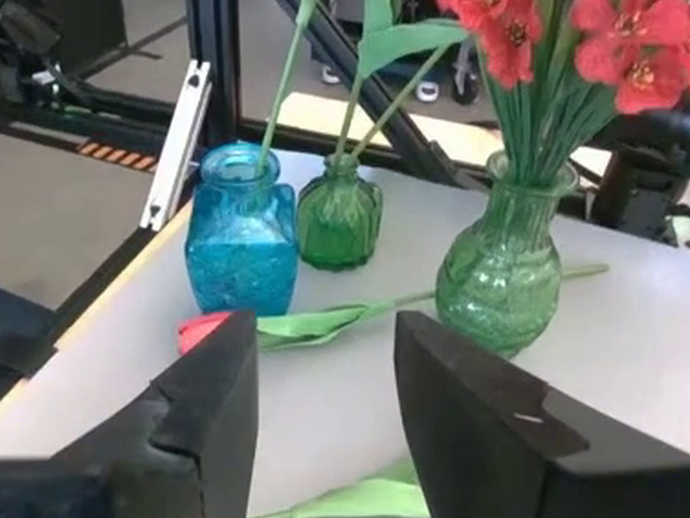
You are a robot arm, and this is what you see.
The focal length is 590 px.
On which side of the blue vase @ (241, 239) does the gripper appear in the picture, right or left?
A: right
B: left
A
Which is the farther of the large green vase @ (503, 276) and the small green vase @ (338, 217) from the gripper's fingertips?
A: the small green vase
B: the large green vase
A
